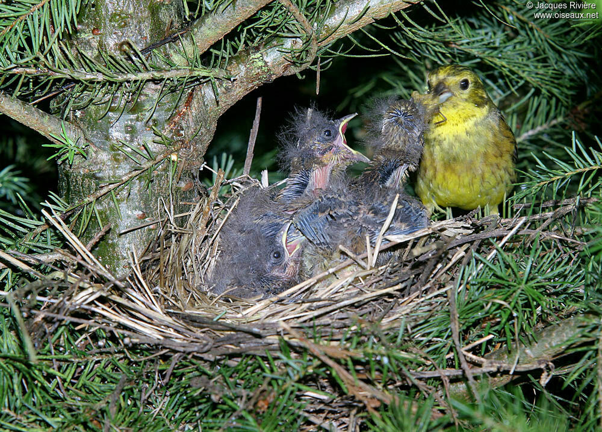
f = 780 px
Between the spot at (157, 227) and the small dry stick at (459, 345), the greater distance from the camera belongs to the spot at (157, 227).
The real-world distance between the dry grass nest at (287, 314) and the small dry stick at (459, 345) is approximately 3.9 inches.
The distance between the camera and the dry grass nest at (287, 314) comes out to 16.9 inches.
